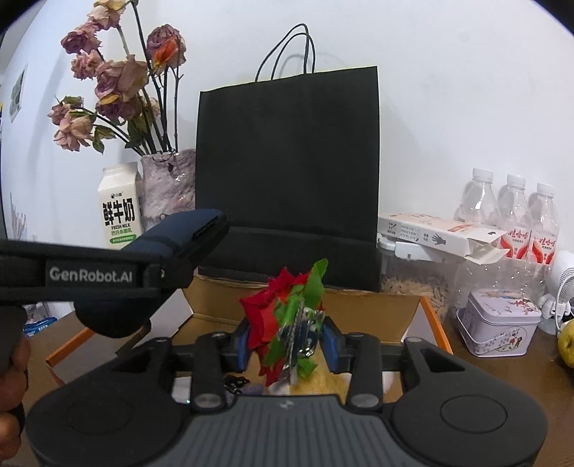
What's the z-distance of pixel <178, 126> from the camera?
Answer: 0.470 m
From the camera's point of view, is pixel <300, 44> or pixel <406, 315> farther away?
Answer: pixel <300, 44>
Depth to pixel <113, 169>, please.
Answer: 0.380 m
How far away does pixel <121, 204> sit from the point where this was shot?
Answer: 0.377 m
